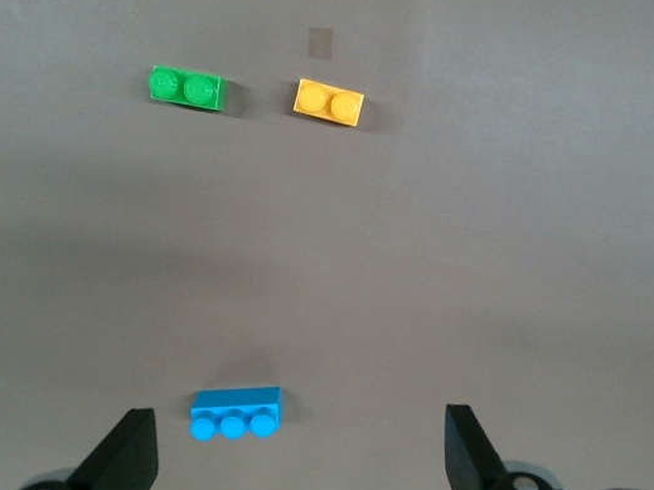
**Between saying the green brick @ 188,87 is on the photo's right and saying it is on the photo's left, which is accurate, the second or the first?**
the second

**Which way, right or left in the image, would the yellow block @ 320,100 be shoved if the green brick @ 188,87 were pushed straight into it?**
right

